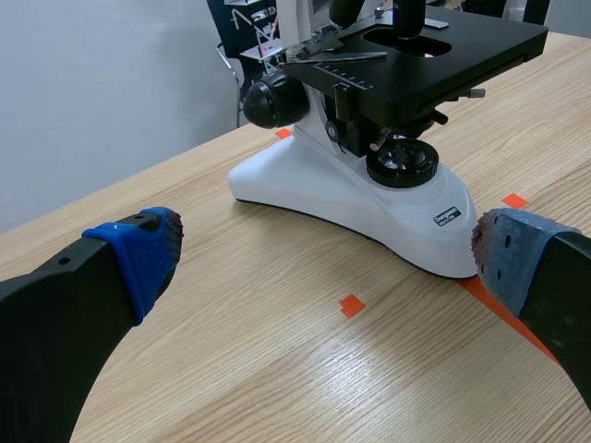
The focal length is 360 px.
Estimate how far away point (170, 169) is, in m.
0.552
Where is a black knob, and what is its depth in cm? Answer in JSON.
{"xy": [275, 101], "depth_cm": 34.7}
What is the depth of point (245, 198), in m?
0.442
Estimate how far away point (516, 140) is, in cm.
45.7
